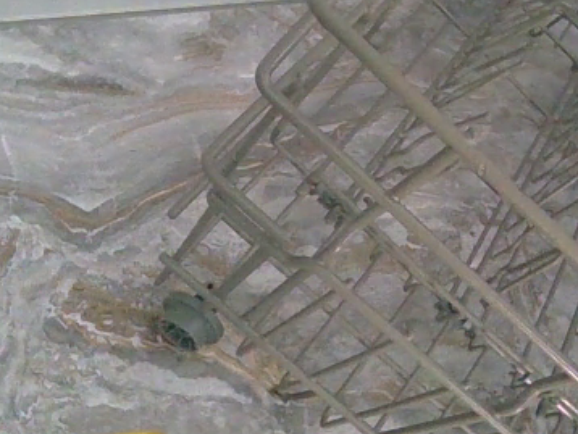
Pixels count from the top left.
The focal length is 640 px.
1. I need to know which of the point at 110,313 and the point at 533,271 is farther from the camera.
the point at 533,271
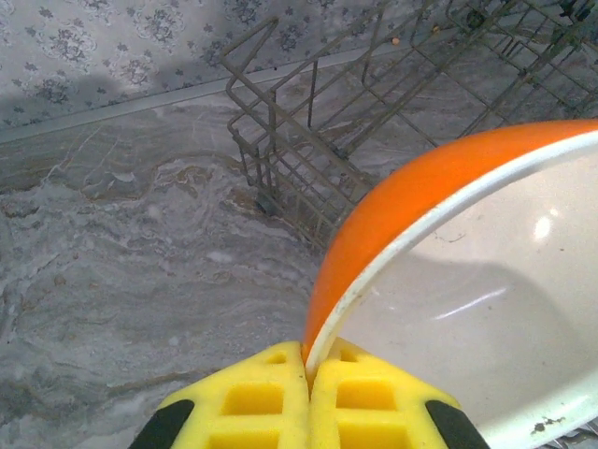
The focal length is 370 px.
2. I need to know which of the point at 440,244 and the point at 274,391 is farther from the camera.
the point at 440,244
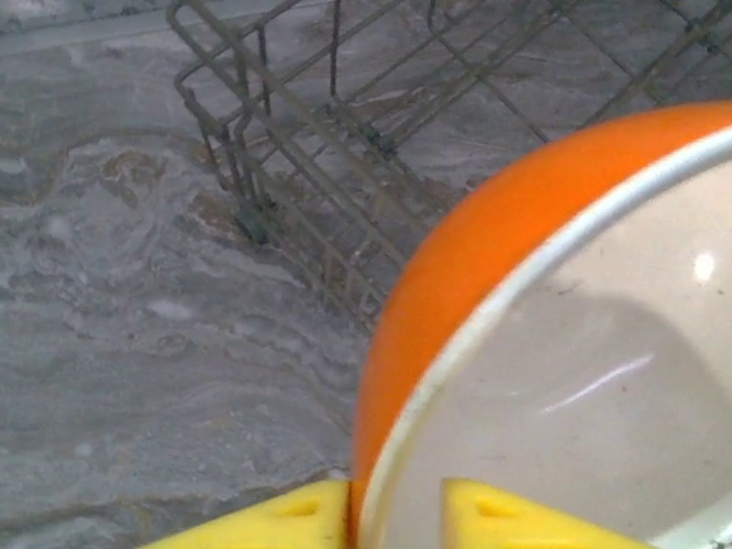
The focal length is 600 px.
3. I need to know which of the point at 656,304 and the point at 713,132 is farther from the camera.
the point at 656,304
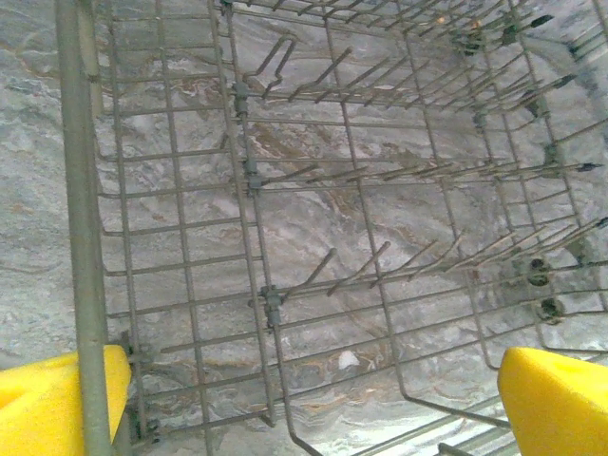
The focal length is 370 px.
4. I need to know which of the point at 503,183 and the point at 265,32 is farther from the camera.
the point at 503,183
